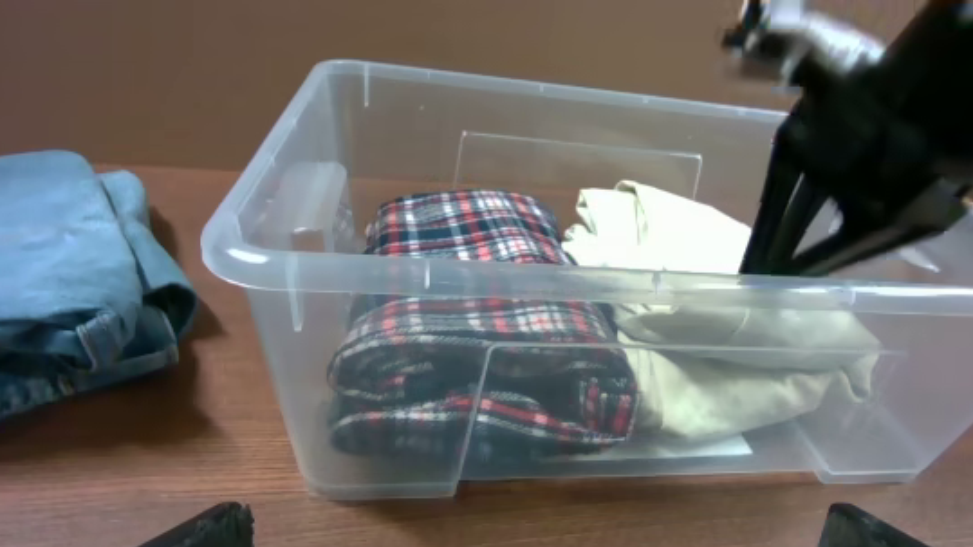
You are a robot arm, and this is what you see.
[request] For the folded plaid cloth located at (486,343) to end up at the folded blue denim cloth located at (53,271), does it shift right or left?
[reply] left
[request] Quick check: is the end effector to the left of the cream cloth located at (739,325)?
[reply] yes
